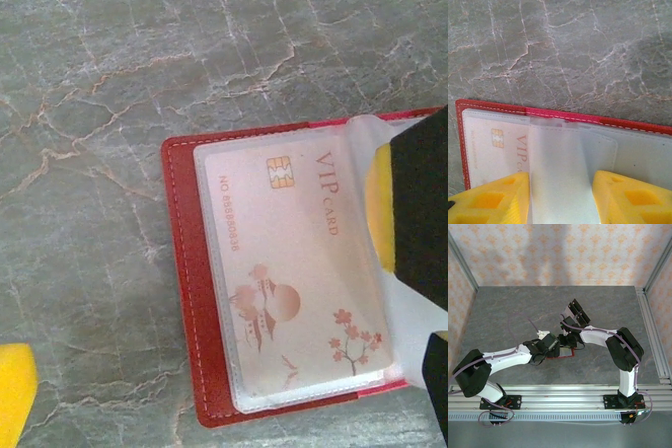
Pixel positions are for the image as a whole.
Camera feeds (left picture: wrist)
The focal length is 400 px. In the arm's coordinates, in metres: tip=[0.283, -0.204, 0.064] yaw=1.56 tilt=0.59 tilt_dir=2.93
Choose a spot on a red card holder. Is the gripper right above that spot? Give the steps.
Red card holder: pixel (184, 265)
Spot straight below the gripper: (213, 321)
Gap right in the picture ≈ -0.010 m
Gap up in the picture ≈ 0.020 m
Picture right, in the arm's axes = (cos(yaw), sin(yaw)) = (cos(1.56), sin(1.56)) = (0.011, 1.000)
Picture up, in the arm's axes = (-sin(yaw), cos(yaw)) = (-1.000, 0.011)
Move = gap right × picture right + gap up × picture up = -0.010 × (0.011, 1.000) + 0.020 × (-1.000, 0.011) = (-0.020, -0.010) m
Target = tip + move = (0.283, -0.204) + (-0.020, -0.010) = (0.263, -0.214) m
Length of the move = √((-0.020)² + (-0.010)²) = 0.022 m
Lined up (within 0.02 m)? 0.022 ≥ 0.02, so no
